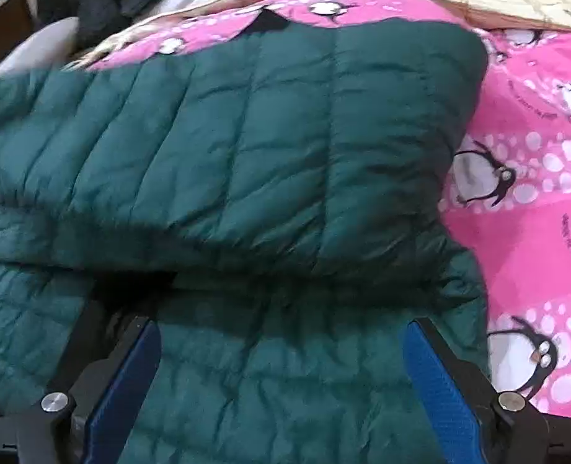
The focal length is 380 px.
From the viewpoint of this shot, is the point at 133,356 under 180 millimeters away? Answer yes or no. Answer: Yes
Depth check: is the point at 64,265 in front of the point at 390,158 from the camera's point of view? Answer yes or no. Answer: No
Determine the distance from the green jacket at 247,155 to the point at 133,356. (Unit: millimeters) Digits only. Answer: 122
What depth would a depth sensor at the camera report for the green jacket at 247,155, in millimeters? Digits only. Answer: 190
